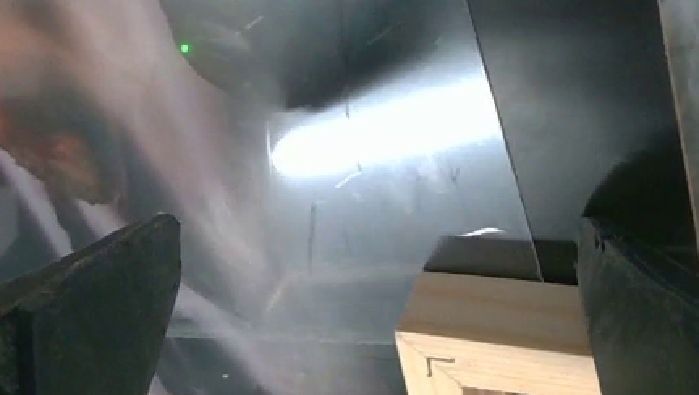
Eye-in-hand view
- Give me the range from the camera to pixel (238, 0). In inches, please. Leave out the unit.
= 5.9
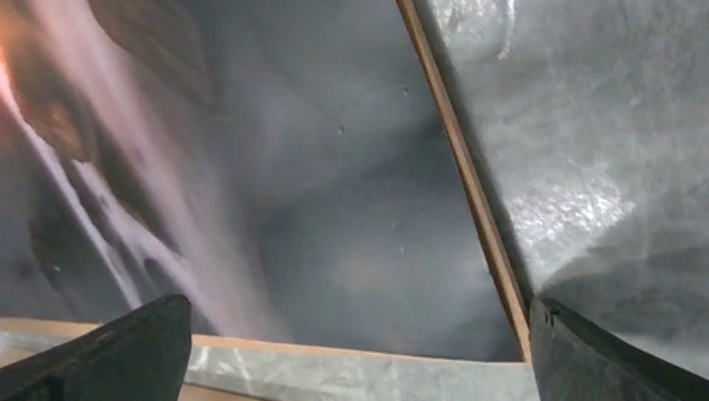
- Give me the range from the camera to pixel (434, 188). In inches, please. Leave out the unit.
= 5.7
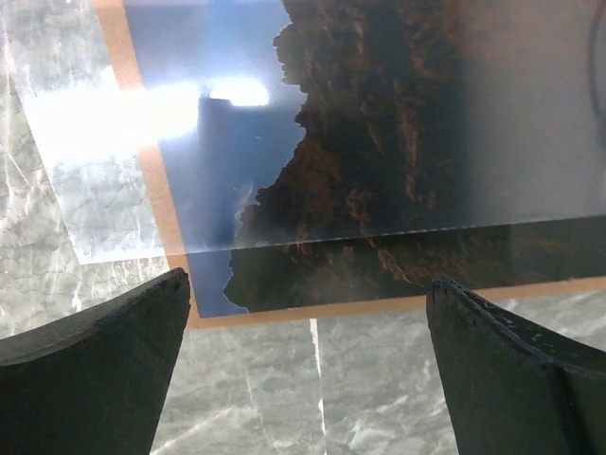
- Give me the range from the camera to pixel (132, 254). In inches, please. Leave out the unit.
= 7.1
